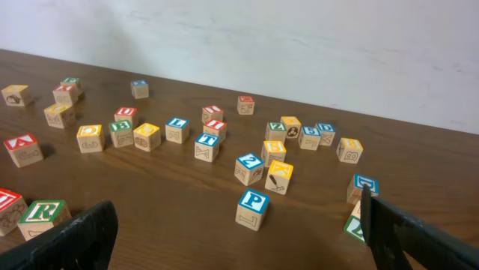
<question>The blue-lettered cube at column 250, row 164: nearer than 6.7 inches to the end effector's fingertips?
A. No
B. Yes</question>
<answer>A</answer>
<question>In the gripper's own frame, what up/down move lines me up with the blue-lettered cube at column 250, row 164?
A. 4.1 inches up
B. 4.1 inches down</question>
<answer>B</answer>
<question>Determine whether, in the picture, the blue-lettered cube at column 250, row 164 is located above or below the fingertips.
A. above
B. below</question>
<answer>A</answer>
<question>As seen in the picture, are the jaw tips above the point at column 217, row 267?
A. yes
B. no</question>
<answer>A</answer>
